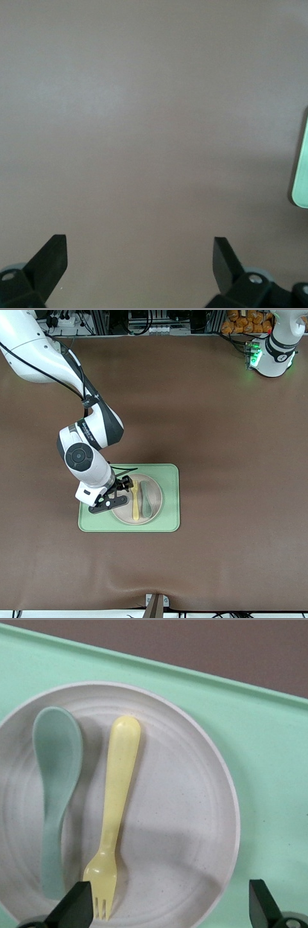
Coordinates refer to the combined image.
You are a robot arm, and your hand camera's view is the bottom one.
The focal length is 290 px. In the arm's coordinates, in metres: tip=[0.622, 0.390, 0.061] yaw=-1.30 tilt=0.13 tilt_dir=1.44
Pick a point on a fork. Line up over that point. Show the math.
Fork: pixel (116, 805)
Going straight down, the gripper lands at: (183, 856)
Gap right in the picture: about -0.047 m
Gap up in the picture: about 0.041 m
Picture right, in the arm's axes = (cos(yaw), sin(yaw)) = (cos(-1.30), sin(-1.30)) = (0.267, -0.964)
Picture up, in the arm's axes = (-sin(yaw), cos(yaw)) = (0.964, 0.267)
Move = gap right * picture right + gap up * picture up = -0.047 * (0.267, -0.964) + 0.041 * (0.964, 0.267) = (0.027, 0.056) m
Goal = tip + move = (0.622, 0.390) + (0.027, 0.056) = (0.649, 0.446) m
Distance to move = sqrt(0.027^2 + 0.056^2) = 0.062 m
Lined up before the move (within 0.02 m)? 0.062 >= 0.02, so no
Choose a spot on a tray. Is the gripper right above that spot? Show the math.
Tray: pixel (306, 790)
Going straight down, the gripper lands at: (183, 856)
Gap right in the picture: about 0.091 m
Gap up in the picture: about 0.051 m
Picture right, in the arm's axes = (cos(yaw), sin(yaw)) = (cos(-1.30), sin(-1.30)) = (0.267, -0.964)
Picture up, in the arm's axes = (-sin(yaw), cos(yaw)) = (0.964, 0.267)
Move = gap right * picture right + gap up * picture up = 0.091 * (0.267, -0.964) + 0.051 * (0.964, 0.267) = (0.073, -0.074) m
Goal = tip + move = (0.622, 0.390) + (0.073, -0.074) = (0.695, 0.316) m
Distance to move = sqrt(0.073^2 + (-0.074)^2) = 0.104 m
Lined up (within 0.02 m)? 0.104 >= 0.02, so no
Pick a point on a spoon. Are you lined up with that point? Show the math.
Spoon: pixel (58, 790)
Going straight down, the gripper lands at: (183, 856)
Gap right in the picture: about -0.086 m
Gap up in the picture: about 0.054 m
Picture right, in the arm's axes = (cos(yaw), sin(yaw)) = (cos(-1.30), sin(-1.30)) = (0.267, -0.964)
Picture up, in the arm's axes = (-sin(yaw), cos(yaw)) = (0.964, 0.267)
Move = gap right * picture right + gap up * picture up = -0.086 * (0.267, -0.964) + 0.054 * (0.964, 0.267) = (0.029, 0.097) m
Goal = tip + move = (0.622, 0.390) + (0.029, 0.097) = (0.651, 0.487) m
Distance to move = sqrt(0.029^2 + 0.097^2) = 0.101 m
Lined up (within 0.02 m)? 0.101 >= 0.02, so no
